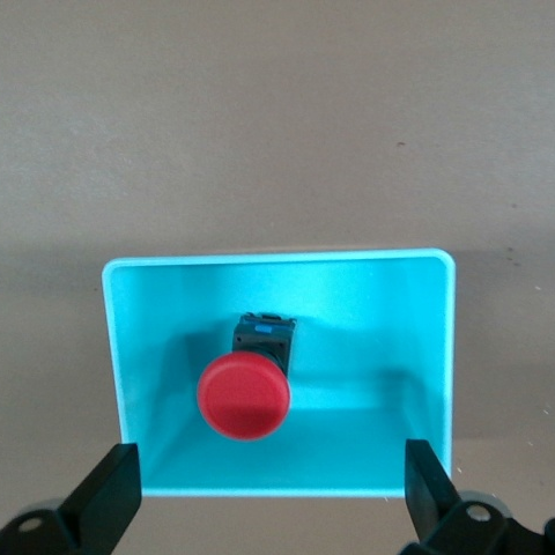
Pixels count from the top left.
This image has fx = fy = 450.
Would swinging the camera right bring the blue bin at (372, 349) closer to the middle of the image?

Yes.

Suppose the blue bin at (372, 349) gets flicked horizontally so it leaves the picture as soon as possible. Does it go right or left?

Right.

